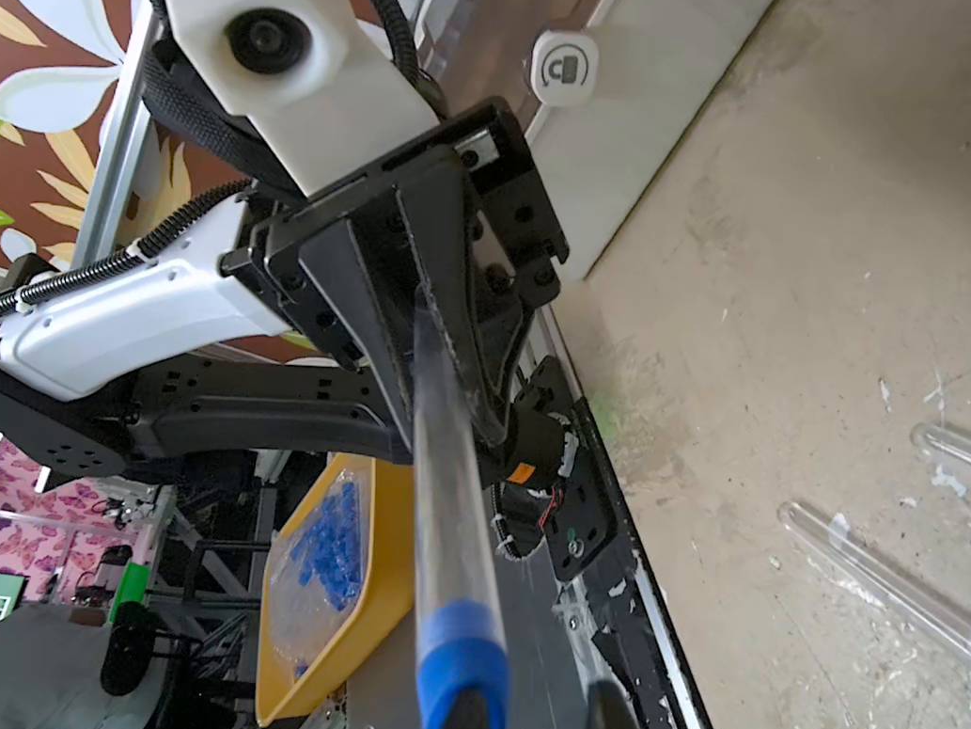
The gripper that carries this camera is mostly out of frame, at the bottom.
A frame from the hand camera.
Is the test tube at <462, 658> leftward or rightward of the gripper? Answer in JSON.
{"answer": "left"}
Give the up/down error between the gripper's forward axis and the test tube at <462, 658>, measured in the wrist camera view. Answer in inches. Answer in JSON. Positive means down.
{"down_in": -0.2}
